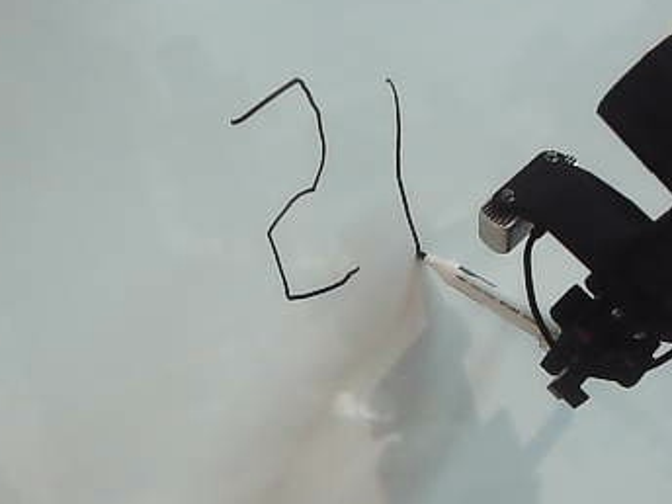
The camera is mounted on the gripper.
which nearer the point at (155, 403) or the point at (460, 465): the point at (155, 403)
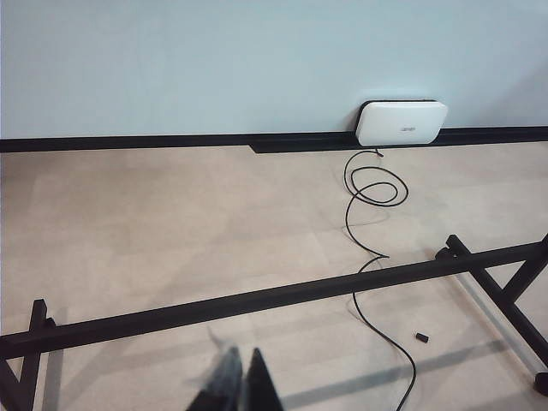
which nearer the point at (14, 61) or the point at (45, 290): the point at (14, 61)
